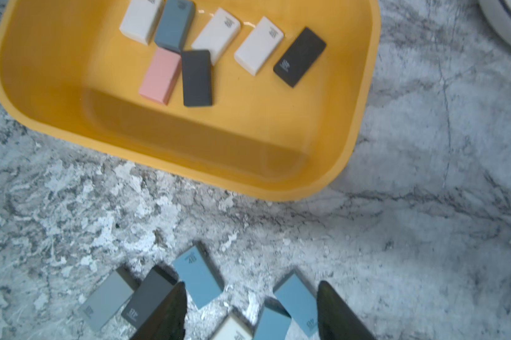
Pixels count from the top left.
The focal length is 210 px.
From the viewpoint of someone standing in front of the camera but facing away from the lens, on which side, left or right, does the blue eraser at 171,30 sit relative to the white eraser at 252,54?
=> left
Shove the blue eraser at 171,30 away from the white eraser at 252,54: does it go right or left in this picture?
=> left
